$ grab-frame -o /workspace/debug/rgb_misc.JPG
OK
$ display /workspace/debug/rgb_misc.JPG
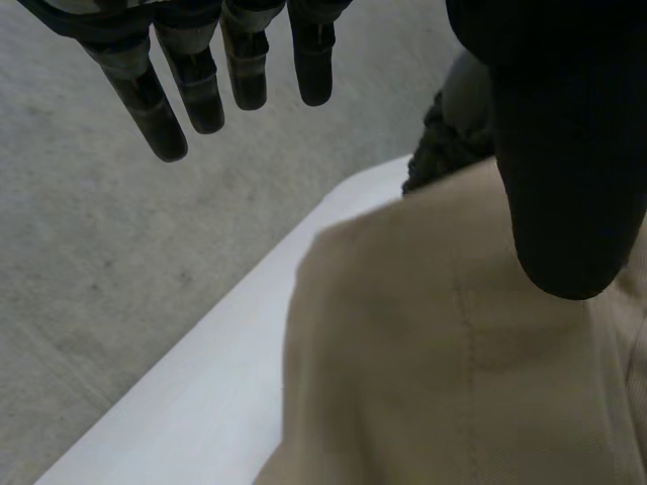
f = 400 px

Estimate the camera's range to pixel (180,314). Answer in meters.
0.669m
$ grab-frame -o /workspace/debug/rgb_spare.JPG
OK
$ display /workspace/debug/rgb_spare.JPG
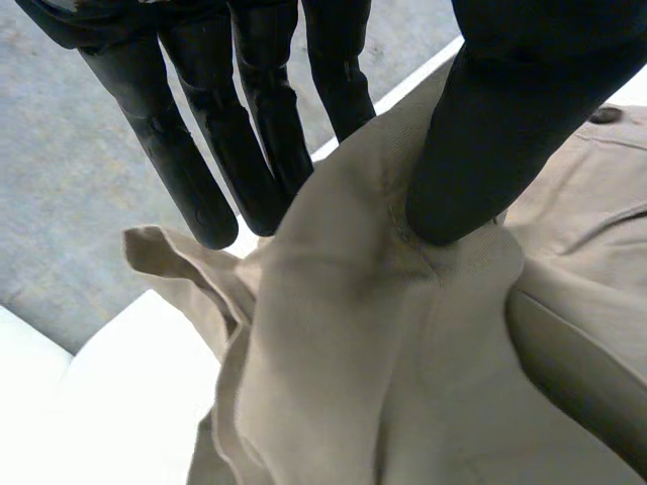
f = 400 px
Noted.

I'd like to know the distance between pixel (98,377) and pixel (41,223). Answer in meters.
0.274m
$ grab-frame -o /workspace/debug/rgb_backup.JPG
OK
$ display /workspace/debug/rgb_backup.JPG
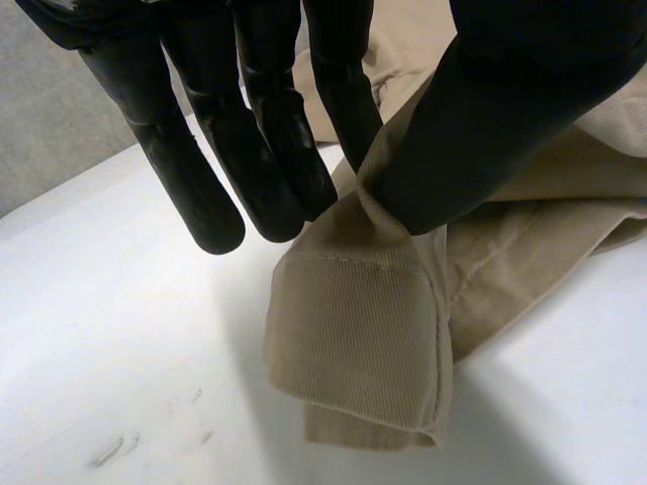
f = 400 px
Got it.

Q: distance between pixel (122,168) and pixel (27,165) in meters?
0.162m
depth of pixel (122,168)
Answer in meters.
0.584m
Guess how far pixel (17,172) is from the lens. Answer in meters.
0.606m
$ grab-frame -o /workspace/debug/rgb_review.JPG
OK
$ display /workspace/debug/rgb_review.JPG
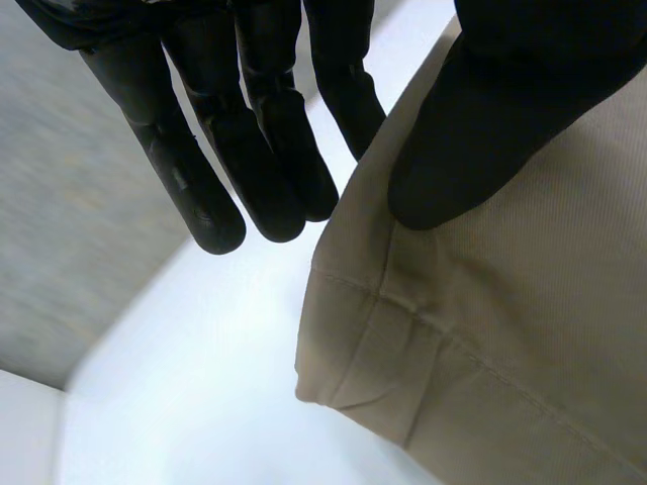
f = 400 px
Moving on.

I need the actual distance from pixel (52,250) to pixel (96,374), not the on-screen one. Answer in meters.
0.182m
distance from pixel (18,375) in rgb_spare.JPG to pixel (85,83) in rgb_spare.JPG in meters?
0.445m
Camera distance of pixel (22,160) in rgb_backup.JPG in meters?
0.601m
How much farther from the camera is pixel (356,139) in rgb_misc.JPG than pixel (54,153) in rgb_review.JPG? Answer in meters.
0.486m
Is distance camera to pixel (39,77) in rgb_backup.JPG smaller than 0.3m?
no
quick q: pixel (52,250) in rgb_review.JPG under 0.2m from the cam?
no
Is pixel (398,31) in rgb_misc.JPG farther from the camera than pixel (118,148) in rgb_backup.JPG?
yes
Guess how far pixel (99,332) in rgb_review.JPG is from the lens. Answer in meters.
0.603m
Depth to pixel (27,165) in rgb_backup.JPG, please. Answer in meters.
0.607m
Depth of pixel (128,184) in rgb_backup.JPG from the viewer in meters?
0.524m
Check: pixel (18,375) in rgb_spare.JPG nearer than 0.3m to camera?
no
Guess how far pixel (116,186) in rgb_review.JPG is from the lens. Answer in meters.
0.547m
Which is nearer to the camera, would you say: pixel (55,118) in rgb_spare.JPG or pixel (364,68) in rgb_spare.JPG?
pixel (55,118) in rgb_spare.JPG
